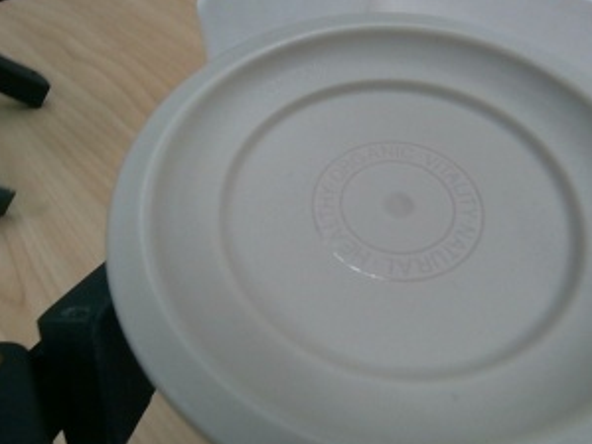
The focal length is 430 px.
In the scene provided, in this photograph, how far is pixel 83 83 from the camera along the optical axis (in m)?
0.32

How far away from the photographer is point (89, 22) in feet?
1.21

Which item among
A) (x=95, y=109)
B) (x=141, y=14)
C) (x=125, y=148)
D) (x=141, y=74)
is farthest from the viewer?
(x=141, y=14)

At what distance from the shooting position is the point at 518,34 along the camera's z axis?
0.21 meters

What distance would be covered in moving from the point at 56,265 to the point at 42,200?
4.9 cm

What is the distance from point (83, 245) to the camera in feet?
0.77

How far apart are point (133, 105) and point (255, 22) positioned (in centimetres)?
11.8

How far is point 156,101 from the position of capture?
30.1 centimetres

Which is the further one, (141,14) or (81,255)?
(141,14)

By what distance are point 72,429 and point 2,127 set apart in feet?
0.95

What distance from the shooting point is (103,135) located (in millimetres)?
285

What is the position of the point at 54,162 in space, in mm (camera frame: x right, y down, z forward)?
(-145, -36, 273)

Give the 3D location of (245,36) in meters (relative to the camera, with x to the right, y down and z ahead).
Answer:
(-0.026, -0.096, 0.225)

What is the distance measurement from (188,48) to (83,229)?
171 millimetres

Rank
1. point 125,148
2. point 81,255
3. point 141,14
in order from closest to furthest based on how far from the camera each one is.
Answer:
point 81,255 < point 125,148 < point 141,14

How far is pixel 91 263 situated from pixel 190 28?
218 millimetres

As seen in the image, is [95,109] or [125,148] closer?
[125,148]

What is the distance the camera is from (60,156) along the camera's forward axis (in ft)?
0.90

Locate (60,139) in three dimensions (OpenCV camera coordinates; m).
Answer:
(-0.149, -0.053, 0.285)

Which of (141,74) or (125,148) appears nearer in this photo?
(125,148)

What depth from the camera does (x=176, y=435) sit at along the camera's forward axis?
17.5 centimetres

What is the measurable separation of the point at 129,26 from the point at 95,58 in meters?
0.05

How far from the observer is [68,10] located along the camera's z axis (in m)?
0.38
